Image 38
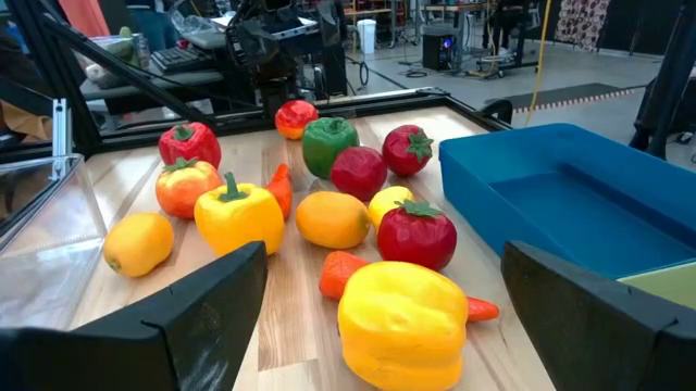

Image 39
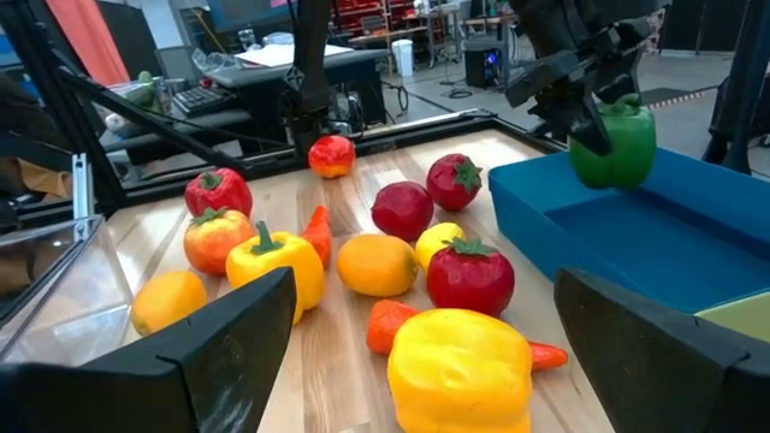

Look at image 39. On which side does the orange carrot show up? Right.
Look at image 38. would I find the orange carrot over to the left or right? Right.
